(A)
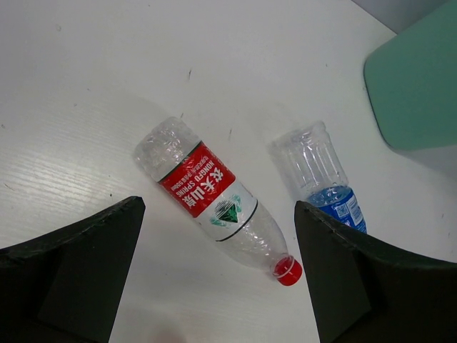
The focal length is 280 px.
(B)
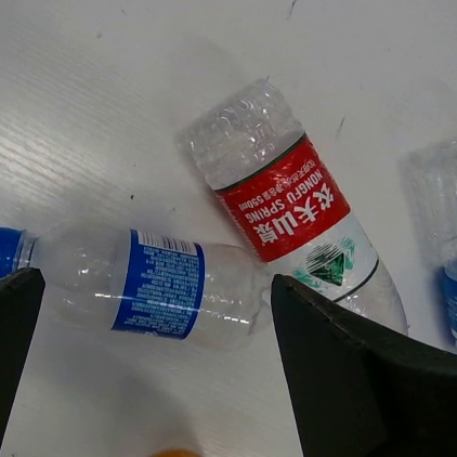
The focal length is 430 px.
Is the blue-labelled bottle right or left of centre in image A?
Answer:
right
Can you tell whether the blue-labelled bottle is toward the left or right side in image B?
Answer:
left
